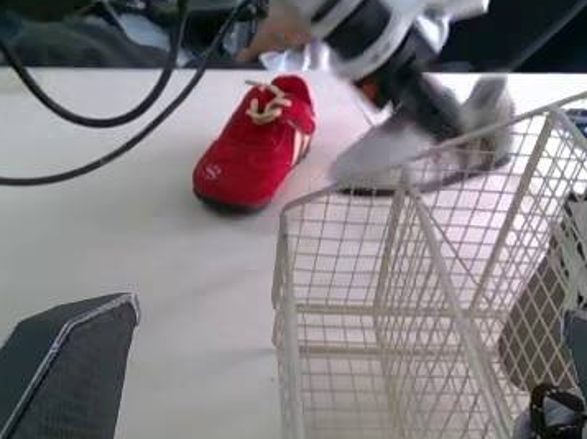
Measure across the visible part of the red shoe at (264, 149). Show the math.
Physical size ~ 6.4 cm
Edges: (229, 124), (292, 169)
Size in pixels = sqrt((292 - 229)**2 + (169 - 124)**2) = 77 px
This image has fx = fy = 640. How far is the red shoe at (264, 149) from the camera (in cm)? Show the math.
Depth = focal length * physical size / size in pixels = 640 * 6.4 / 77 = 53.2 cm
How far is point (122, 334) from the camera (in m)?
0.092
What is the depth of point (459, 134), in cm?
41.5
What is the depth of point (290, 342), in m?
0.312
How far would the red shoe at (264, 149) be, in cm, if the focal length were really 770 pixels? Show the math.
Depth = focal length * physical size / size in pixels = 770 * 6.4 / 77 = 64.0 cm
